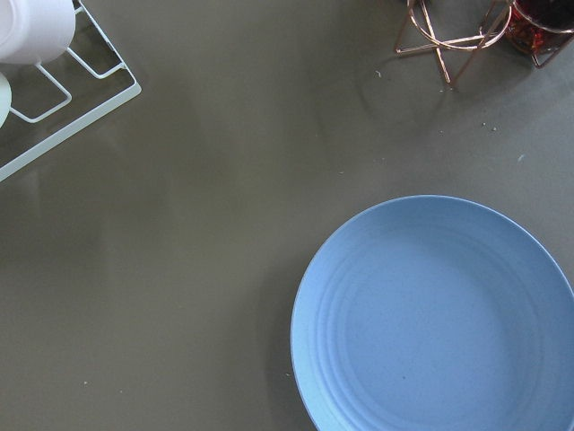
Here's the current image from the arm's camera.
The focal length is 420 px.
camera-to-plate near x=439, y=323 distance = 0.345m
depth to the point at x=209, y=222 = 0.370m
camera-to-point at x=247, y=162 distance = 0.383m
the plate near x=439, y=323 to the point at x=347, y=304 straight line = 0.078m
